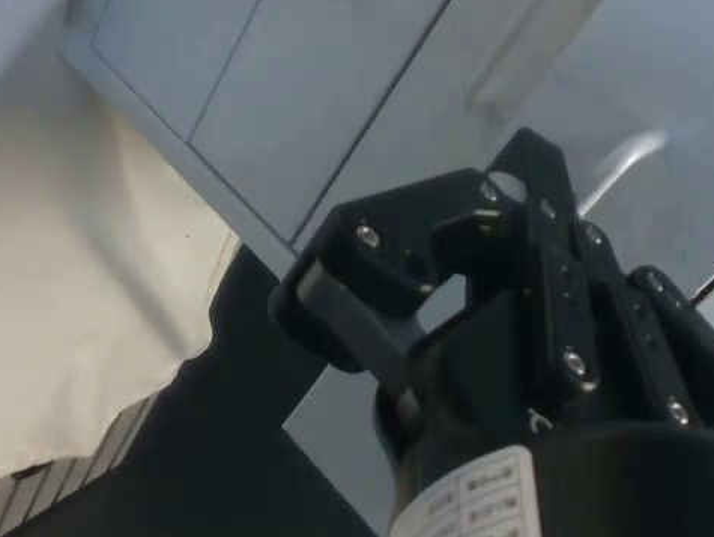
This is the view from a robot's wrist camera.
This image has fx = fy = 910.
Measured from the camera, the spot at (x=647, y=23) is 32.0 cm away.
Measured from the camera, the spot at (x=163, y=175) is 67.0 cm away.
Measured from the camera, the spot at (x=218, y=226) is 83.3 cm away.
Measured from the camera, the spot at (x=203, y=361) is 110.5 cm away.
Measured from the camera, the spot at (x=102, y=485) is 113.3 cm away.
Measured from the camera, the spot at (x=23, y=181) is 56.6 cm away.
